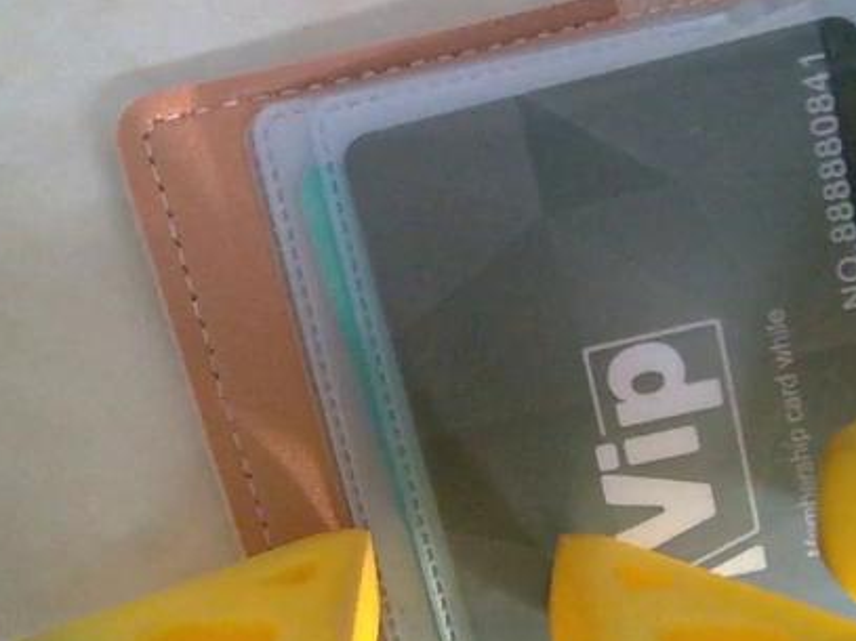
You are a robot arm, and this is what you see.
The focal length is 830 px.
Follow the gripper's pointing line: does it get within 0.66 inches of the dark grey credit card near (636, 265)? No
Work out how far the dark grey credit card near (636, 265) is from the camera's viewpoint. Use inches. Leave out the unit. 3.4
